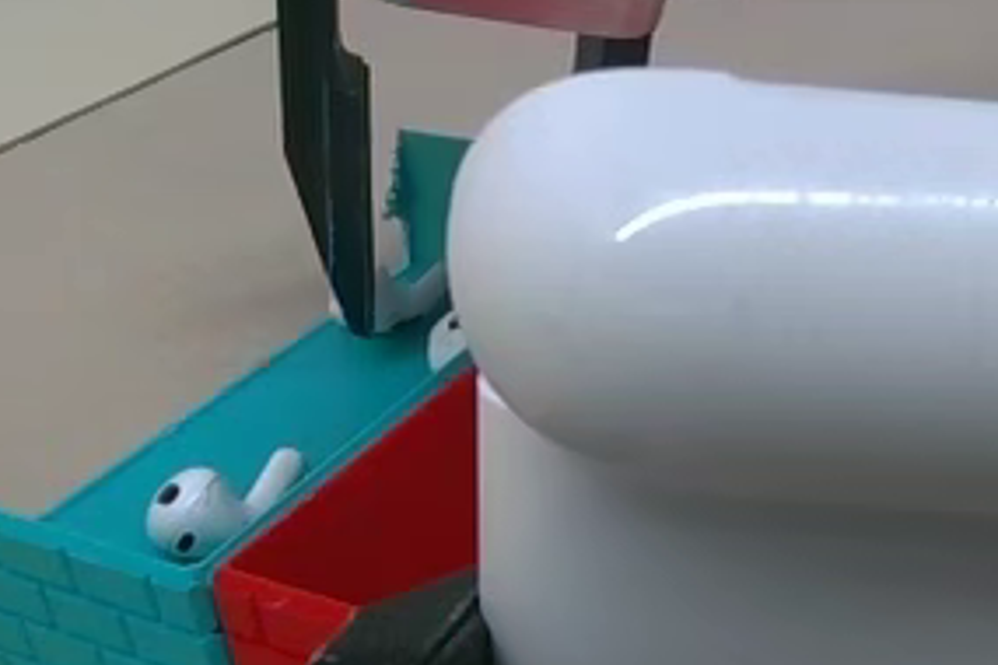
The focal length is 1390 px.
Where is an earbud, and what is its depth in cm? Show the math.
Position in the image: (201, 516)
Edge pixels: (147, 535), (298, 460)
Apparent size = sqrt((298 - 147)**2 + (535 - 460)**2) = 169 px
Physical size ~ 2.7 cm
Distance = focal length * physical size / apparent size = 1390 * 2.7 / 169 = 22.2 cm
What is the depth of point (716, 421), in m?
0.069
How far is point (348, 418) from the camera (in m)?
0.252
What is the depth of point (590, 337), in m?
0.067
